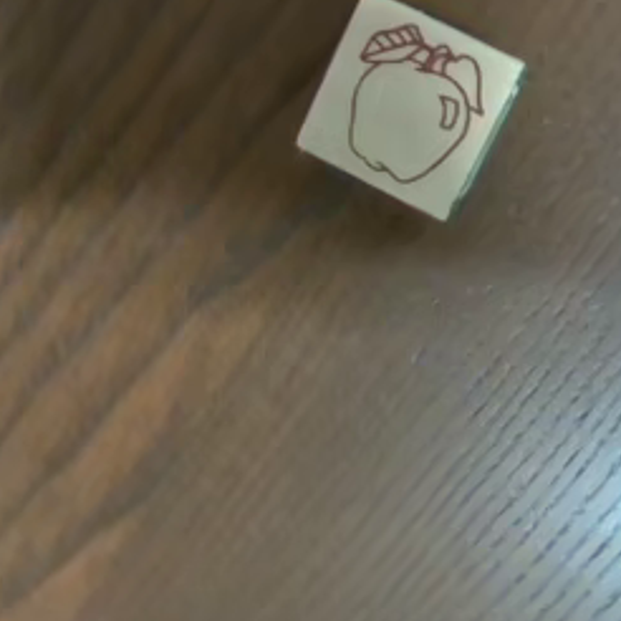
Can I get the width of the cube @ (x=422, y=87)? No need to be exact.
~3 centimetres
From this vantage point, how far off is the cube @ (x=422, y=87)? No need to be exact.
~14 centimetres
